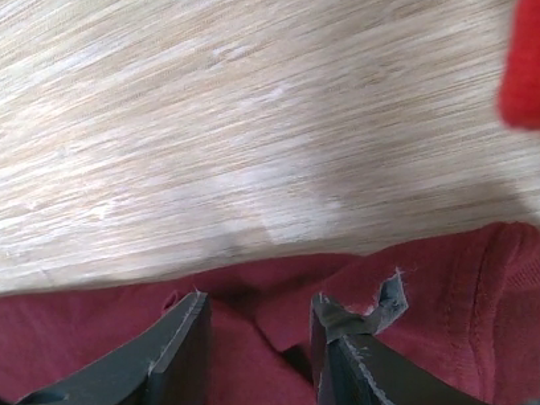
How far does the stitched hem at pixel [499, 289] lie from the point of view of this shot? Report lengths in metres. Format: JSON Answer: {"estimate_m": 0.130}
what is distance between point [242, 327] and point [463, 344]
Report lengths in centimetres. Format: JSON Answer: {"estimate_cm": 7.9}
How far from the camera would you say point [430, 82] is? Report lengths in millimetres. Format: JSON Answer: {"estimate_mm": 150}
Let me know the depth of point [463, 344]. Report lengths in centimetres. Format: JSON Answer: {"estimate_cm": 13.5}
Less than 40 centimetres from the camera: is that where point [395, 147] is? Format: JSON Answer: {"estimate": true}
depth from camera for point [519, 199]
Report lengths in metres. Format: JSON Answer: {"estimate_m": 0.151}
